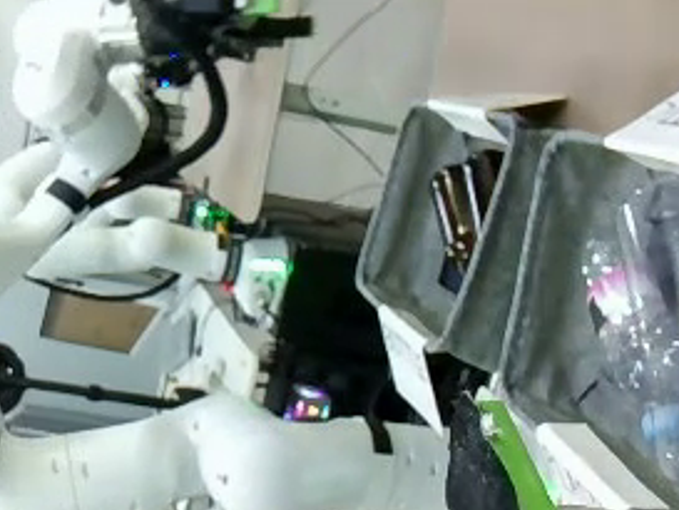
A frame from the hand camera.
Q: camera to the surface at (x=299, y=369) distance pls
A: 224.0cm
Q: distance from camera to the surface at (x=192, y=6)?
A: 89.8cm
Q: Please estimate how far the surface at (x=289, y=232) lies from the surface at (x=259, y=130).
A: 24.6cm
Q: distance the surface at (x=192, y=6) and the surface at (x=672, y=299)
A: 55.7cm
